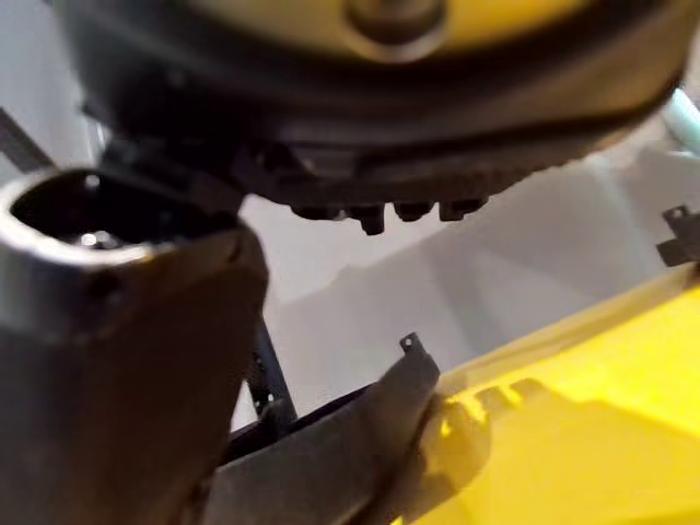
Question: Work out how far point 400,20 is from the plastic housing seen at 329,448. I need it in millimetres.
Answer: 86 mm

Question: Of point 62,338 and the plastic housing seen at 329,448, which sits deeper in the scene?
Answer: The plastic housing seen at 329,448

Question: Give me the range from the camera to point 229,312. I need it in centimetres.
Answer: 5.5 cm

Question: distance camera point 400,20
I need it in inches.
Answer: 1.6 in

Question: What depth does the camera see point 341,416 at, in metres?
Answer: 0.091 m

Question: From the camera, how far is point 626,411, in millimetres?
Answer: 109 mm

